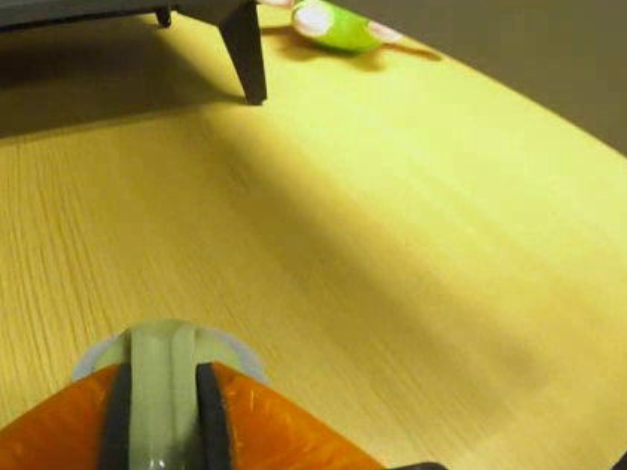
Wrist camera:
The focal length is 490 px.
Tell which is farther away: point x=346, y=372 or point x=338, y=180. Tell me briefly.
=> Of the pair point x=346, y=372 and point x=338, y=180, the one farther out is point x=338, y=180.
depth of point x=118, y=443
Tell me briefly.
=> From the lens, point x=118, y=443 is about 9.4 cm away.
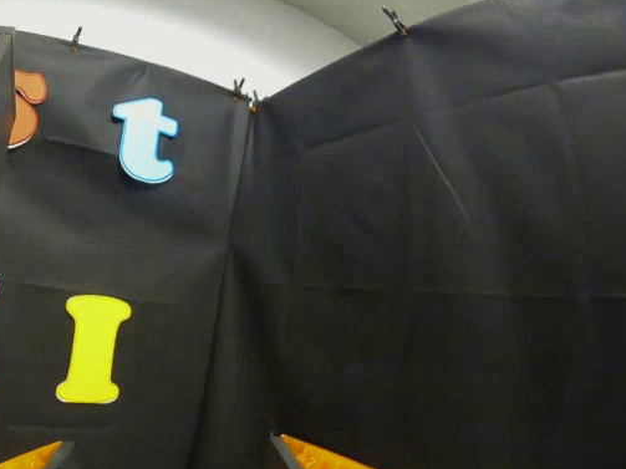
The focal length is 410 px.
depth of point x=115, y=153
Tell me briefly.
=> From the lens, point x=115, y=153 is about 95.1 cm away.
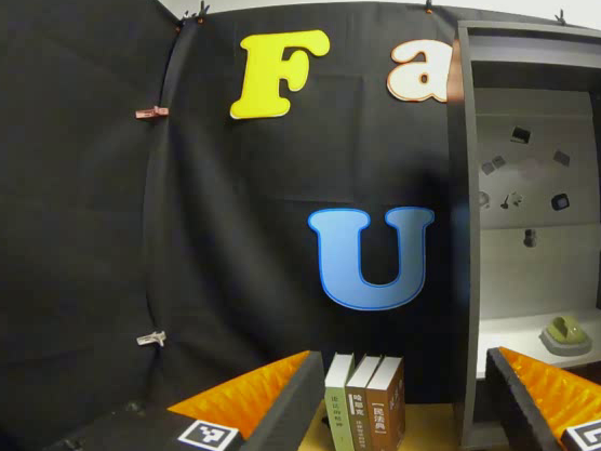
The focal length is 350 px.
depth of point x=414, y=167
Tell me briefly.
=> From the lens, point x=414, y=167 is about 85.9 cm away.
